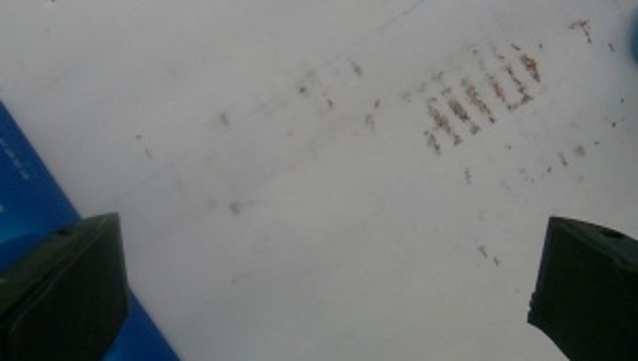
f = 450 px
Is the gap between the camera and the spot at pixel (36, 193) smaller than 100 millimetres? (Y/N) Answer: N
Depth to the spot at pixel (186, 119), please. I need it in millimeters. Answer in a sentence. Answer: The depth of the spot at pixel (186, 119) is 254 millimetres.
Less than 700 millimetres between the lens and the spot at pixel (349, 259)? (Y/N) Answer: Y
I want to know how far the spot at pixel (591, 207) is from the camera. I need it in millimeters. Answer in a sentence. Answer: Along the camera's viewing axis, the spot at pixel (591, 207) is 267 millimetres out.
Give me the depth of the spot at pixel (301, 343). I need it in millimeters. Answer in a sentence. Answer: Along the camera's viewing axis, the spot at pixel (301, 343) is 265 millimetres out.
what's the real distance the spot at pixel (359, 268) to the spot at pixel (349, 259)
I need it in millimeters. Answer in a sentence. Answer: The distance separating the spot at pixel (359, 268) and the spot at pixel (349, 259) is roughly 8 millimetres.
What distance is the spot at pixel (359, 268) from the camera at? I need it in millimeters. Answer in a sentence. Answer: Looking through the camera, the spot at pixel (359, 268) is about 264 millimetres away.
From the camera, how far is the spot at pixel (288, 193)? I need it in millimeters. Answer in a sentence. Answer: The camera is separated from the spot at pixel (288, 193) by 259 millimetres.
